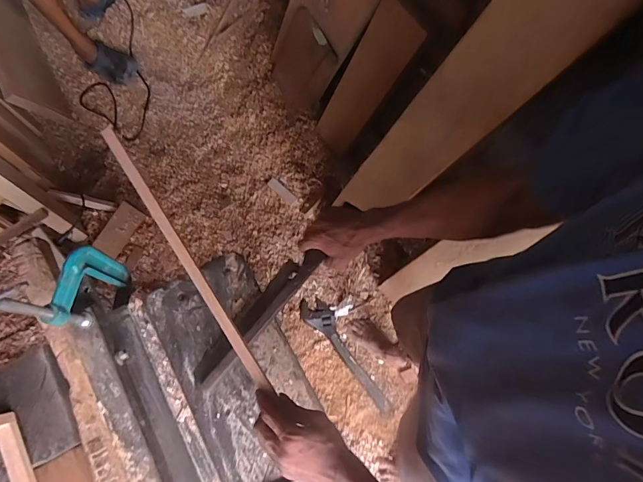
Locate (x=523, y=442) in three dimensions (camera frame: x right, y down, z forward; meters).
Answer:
(0.165, 0.167, 0.334)

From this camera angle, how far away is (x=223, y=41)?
4.766 feet

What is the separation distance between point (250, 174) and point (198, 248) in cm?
34.3

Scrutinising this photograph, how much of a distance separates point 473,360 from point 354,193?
72.2cm

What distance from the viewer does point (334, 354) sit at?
1301 millimetres

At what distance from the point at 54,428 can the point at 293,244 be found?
928 mm

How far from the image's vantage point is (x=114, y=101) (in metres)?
1.439

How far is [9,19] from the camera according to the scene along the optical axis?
1377mm

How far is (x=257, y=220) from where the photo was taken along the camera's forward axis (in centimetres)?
139.2

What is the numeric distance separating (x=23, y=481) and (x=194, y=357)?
297 millimetres

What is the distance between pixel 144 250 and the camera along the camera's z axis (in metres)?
1.318

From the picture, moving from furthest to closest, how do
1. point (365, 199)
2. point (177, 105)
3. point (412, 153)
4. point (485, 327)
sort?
point (177, 105) → point (365, 199) → point (412, 153) → point (485, 327)

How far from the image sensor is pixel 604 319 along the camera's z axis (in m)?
0.268

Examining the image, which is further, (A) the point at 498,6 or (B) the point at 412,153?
(B) the point at 412,153

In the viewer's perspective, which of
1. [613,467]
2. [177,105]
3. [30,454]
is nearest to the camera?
[613,467]

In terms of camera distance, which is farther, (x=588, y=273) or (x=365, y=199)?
(x=365, y=199)

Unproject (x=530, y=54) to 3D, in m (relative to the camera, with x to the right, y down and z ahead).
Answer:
(0.306, -0.278, 0.601)

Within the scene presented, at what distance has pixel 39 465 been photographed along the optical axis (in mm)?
542

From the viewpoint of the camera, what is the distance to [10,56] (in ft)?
4.347

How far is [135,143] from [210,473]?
125.1cm

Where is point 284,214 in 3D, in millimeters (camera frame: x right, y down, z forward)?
(-143, -100, 1407)

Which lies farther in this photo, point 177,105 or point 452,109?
point 177,105

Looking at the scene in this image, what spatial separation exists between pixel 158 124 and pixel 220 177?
0.342m
